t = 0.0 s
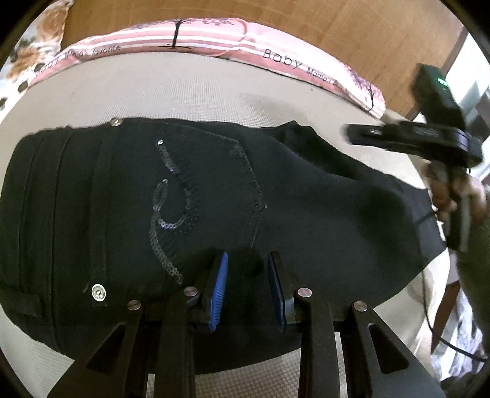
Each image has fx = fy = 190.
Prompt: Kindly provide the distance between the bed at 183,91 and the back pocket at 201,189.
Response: 17.6cm

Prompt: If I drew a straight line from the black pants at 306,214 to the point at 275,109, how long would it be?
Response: 18.7cm

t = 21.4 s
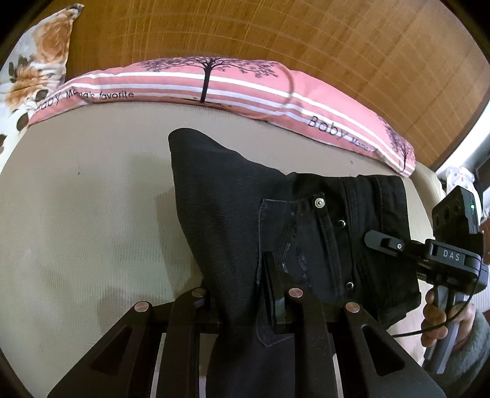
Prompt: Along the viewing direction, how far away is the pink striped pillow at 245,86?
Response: 25.9cm

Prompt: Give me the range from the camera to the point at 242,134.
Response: 28.7cm

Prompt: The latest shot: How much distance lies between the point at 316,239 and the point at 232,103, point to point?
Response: 25.3cm

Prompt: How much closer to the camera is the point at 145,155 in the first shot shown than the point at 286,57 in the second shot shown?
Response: 22.0cm

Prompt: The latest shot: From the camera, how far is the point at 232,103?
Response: 28.0cm

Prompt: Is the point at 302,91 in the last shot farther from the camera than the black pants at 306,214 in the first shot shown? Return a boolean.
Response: True

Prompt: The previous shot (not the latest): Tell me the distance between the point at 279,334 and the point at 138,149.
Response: 17.5cm

